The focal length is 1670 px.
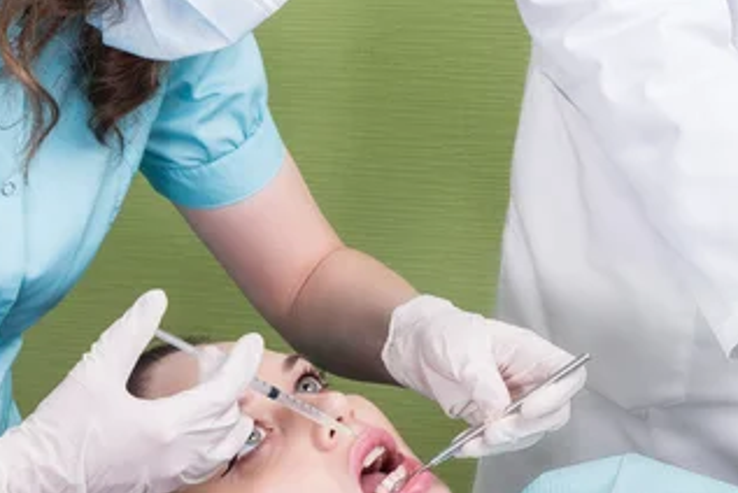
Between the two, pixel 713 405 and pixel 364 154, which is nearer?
pixel 713 405

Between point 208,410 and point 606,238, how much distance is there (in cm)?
49

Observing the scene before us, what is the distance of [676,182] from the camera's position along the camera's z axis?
144cm

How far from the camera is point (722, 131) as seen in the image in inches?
55.7

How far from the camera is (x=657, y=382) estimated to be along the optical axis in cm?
167

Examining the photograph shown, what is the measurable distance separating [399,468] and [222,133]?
0.40 m

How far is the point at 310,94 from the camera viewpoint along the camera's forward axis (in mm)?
2422

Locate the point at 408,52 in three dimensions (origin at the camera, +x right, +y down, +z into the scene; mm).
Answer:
(56, -275, 2356)

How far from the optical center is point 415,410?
2489mm

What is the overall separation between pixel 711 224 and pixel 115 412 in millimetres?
531

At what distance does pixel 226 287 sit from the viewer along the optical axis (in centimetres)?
252

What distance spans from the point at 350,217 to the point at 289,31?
287 mm

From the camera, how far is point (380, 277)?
1.80 m

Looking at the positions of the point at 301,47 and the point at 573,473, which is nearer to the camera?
the point at 573,473

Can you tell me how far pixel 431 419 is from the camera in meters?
2.49

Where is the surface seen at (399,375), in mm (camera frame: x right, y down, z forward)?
(32, 136, 1760)

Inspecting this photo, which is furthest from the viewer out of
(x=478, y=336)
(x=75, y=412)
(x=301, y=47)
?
(x=301, y=47)

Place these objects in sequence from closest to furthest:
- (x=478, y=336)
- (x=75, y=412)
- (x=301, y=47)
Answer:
(x=75, y=412), (x=478, y=336), (x=301, y=47)

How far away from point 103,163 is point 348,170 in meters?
0.86

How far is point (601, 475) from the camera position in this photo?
1622 mm

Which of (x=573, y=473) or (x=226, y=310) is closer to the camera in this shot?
(x=573, y=473)

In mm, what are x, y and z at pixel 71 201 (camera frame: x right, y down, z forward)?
(-277, -42, 1568)

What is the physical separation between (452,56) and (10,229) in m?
0.97
